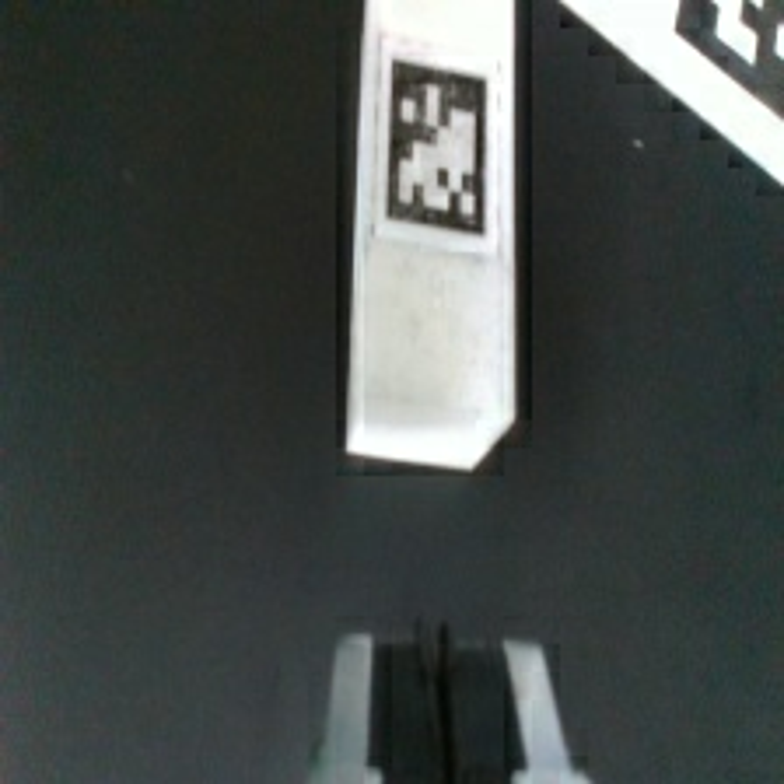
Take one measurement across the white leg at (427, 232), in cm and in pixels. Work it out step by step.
True size ~ 3.1 cm
Edge pixels: (356, 230), (514, 235)
Size in pixels = sqrt((514 - 356)**2 + (235 - 230)**2) = 158 px
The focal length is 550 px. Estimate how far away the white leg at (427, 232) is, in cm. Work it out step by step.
Distance = focal length * true size / size in pixels = 550 * 3.1 / 158 = 10.8 cm
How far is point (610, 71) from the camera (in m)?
0.154
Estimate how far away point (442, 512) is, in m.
0.130
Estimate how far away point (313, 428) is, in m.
0.128
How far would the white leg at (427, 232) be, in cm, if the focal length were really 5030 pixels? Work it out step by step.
Distance = focal length * true size / size in pixels = 5030 * 3.1 / 158 = 98.7 cm
